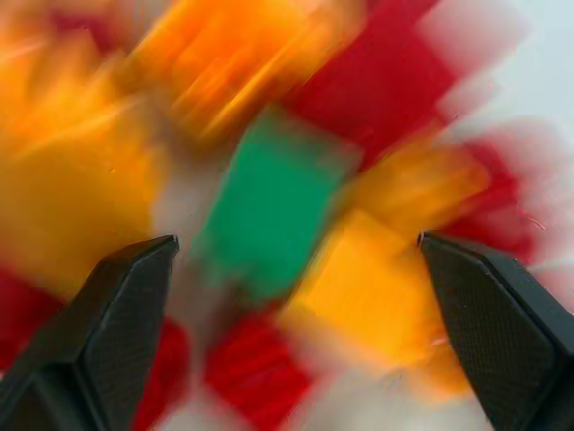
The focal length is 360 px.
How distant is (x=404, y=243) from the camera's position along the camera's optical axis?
0.106 meters

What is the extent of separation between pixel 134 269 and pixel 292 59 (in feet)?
0.239

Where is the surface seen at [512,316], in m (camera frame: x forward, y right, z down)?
(0.065, 0.043, 0.019)

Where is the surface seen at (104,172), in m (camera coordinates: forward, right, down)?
(0.081, -0.041, -0.010)

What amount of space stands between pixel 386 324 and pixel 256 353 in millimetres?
39

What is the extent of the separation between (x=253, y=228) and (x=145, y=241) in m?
0.028

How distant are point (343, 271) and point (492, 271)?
3.9cm

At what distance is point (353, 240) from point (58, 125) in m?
0.079

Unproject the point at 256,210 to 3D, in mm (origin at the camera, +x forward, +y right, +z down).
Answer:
(99, -7, -1)

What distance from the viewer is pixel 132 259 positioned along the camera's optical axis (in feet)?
0.246

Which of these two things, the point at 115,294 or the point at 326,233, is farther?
the point at 326,233

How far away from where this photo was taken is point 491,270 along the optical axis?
0.073 metres

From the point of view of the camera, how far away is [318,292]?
9.9 cm

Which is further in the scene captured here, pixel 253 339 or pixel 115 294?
pixel 253 339

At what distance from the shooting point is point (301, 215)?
3.98 inches

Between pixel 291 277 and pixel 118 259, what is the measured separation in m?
0.045

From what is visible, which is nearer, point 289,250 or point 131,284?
point 131,284

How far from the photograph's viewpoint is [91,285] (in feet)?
0.226

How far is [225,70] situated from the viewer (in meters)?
0.101

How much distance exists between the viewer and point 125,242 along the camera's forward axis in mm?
89

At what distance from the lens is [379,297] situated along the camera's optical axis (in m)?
0.101
